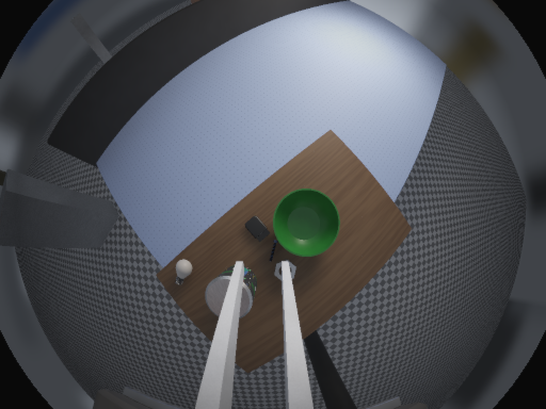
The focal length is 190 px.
[request] Give the depth of the plug at (257, 228) relative to the camera.
[reply] Maybe 0.362 m.
[request] Depth-wise, which is further back, the can at (221, 287) or the bowl at (306, 222)?
[reply] Probably the bowl.
[request] How far is point (325, 257) located from the bowl at (306, 222)?
[reply] ~0.085 m
[request] Of the two, point (199, 353) and point (325, 257), which one is farther back?
[reply] Point (199, 353) is further away.
